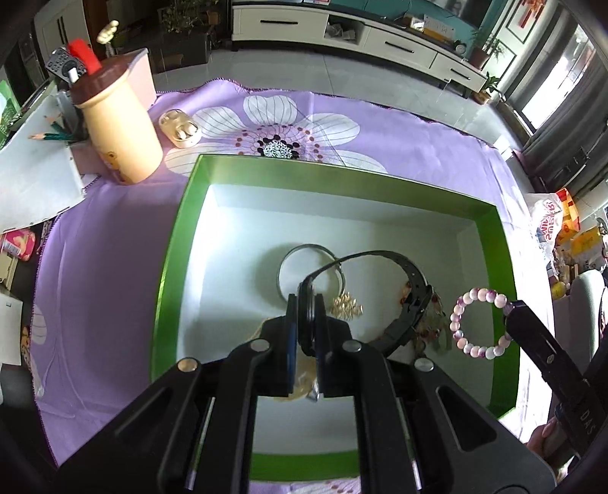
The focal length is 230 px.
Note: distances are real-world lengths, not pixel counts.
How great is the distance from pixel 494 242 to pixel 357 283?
15.0 cm

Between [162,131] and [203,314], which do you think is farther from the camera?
[162,131]

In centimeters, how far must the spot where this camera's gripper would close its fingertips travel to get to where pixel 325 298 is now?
6.5

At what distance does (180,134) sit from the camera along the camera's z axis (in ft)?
0.733

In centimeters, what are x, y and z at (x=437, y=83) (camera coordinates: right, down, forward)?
(110.3, -130.0, 135.7)

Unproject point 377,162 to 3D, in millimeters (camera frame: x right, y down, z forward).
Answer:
(91, -96, 267)

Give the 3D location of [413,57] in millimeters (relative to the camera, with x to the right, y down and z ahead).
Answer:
(792, -1330, 1160)

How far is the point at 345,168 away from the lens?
15.7cm

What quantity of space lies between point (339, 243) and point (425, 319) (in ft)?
0.364

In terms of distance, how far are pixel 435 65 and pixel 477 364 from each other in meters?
1.961

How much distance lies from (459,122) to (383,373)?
72.26 inches

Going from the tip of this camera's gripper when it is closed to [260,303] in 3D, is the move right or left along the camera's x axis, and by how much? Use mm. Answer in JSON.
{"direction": "left", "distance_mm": 35}

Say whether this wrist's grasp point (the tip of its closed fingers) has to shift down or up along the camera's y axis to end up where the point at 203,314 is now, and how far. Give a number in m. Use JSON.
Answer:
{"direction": "down", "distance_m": 0.025}

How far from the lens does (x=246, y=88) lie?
0.292m

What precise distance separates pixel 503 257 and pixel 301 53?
170.5 cm

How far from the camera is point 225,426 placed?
4.3 centimetres

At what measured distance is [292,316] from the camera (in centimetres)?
10.0

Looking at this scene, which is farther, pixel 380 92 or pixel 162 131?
pixel 380 92

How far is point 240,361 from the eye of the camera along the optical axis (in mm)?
70

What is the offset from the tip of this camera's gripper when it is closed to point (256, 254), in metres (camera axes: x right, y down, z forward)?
(-0.041, -0.024, 0.068)

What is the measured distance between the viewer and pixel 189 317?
15.3 cm

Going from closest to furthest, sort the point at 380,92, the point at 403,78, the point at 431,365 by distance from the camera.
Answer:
the point at 431,365
the point at 380,92
the point at 403,78

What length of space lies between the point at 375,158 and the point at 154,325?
0.922 feet

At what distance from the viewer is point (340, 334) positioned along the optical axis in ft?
0.287

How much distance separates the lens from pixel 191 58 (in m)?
0.997

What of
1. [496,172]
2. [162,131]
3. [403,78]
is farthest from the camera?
[403,78]
